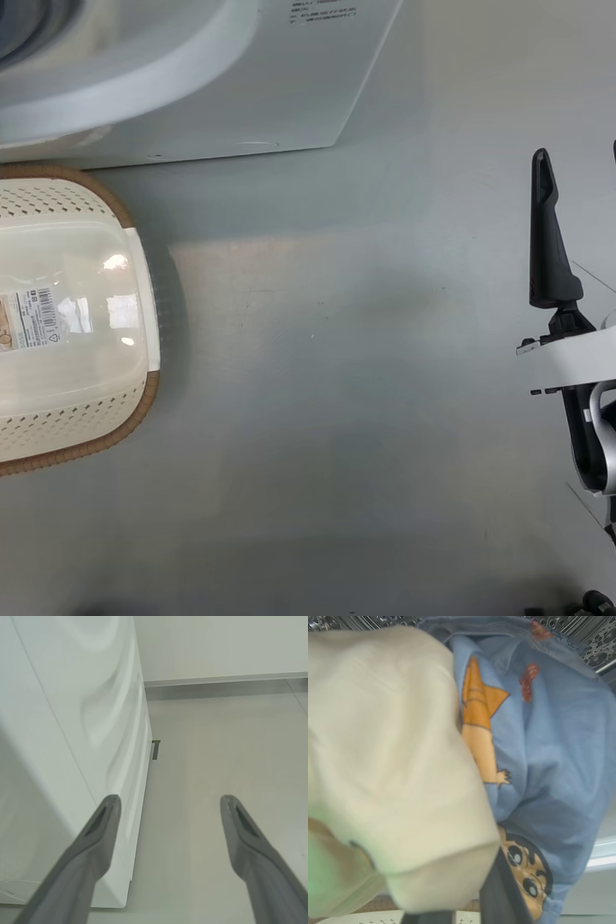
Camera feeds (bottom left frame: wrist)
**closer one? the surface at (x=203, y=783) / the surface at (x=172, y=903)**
The surface at (x=172, y=903)

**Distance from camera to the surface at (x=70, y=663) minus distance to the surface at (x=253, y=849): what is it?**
Around 15.4 centimetres

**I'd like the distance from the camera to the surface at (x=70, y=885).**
Around 6.5 centimetres

